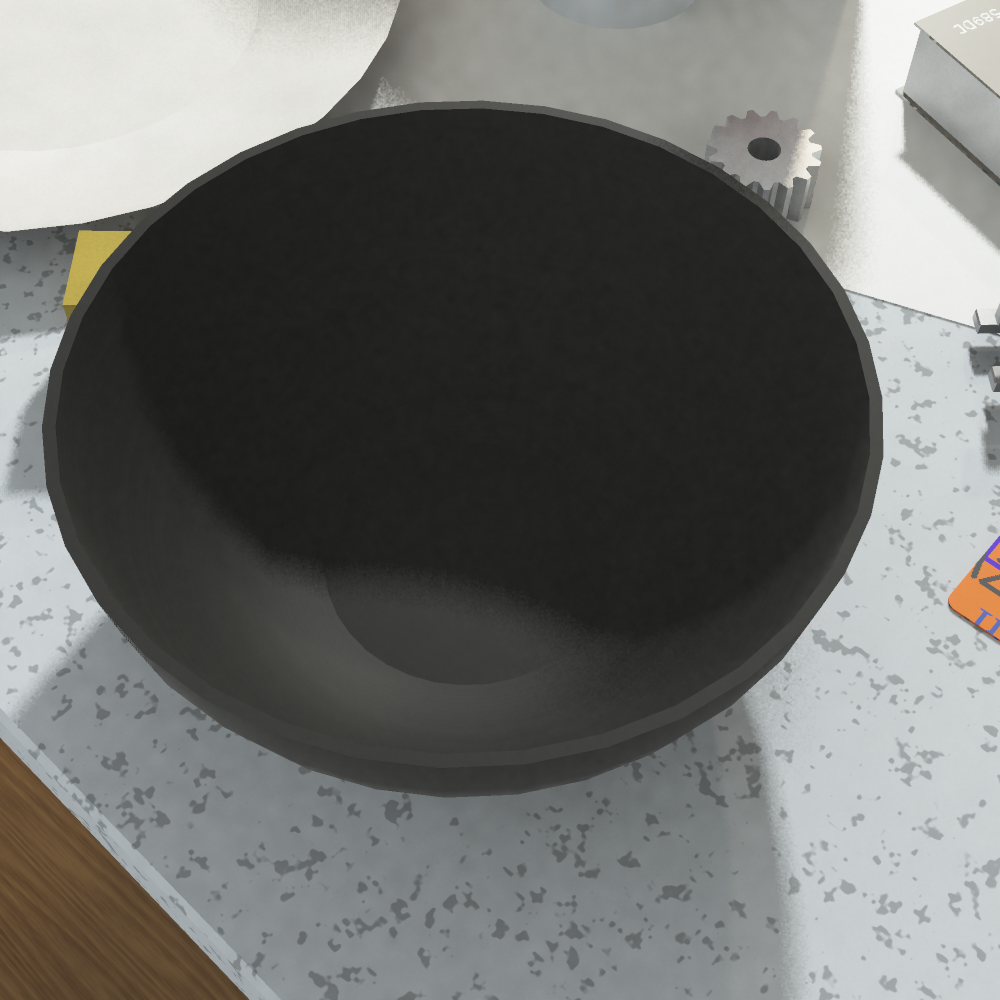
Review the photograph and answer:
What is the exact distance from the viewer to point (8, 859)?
1252 mm

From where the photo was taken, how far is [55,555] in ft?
1.372

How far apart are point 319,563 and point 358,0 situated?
0.218 metres

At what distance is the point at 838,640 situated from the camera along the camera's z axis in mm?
405

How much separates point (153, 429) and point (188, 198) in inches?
2.31

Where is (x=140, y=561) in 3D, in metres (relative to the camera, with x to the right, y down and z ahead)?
(-0.086, 0.015, 0.369)

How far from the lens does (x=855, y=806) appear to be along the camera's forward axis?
379 mm

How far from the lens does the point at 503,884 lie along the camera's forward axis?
367mm

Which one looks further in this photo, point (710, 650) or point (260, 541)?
point (260, 541)

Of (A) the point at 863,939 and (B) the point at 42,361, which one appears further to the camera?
(B) the point at 42,361

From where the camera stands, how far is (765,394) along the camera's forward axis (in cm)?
39.9

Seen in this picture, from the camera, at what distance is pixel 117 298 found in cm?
37.6

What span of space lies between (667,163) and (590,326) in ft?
0.176

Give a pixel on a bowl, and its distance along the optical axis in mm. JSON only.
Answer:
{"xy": [463, 444], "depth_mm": 435}

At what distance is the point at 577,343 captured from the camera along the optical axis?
0.434 m

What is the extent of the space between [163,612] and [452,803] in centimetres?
8.4

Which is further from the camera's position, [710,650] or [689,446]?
[689,446]

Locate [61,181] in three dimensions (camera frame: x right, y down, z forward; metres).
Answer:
(-0.137, -0.099, 0.481)
